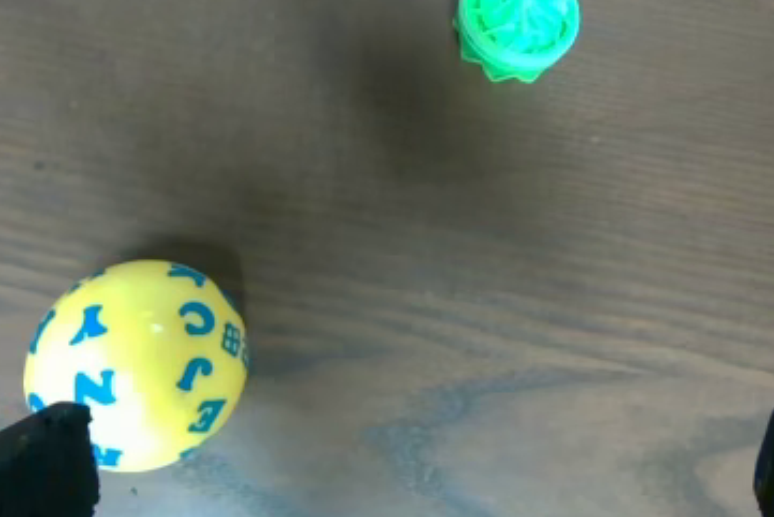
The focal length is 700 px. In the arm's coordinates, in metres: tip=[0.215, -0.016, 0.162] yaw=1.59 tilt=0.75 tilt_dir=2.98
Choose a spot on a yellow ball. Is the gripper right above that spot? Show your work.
Yellow ball: pixel (138, 355)
Spot straight below the gripper: (334, 413)
Gap right in the image ≈ -0.060 m
Gap up in the image ≈ 0.017 m
Image right, in the arm's axes = (cos(yaw), sin(yaw)) = (cos(1.59), sin(1.59)) = (-0.019, 1.000)
Image up, in the arm's axes = (-sin(yaw), cos(yaw)) = (-1.000, -0.019)
Move = gap right × image right + gap up × image up = -0.060 × (-0.019, 1.000) + 0.017 × (-1.000, -0.019) = (-0.016, -0.060) m
Target = tip + move = (0.215, -0.016) + (-0.016, -0.060) = (0.199, -0.076) m
Length of the move = √((-0.016)² + (-0.060)²) = 0.062 m
Lined up (within 0.02 m)? 0.062 ≥ 0.02, so no
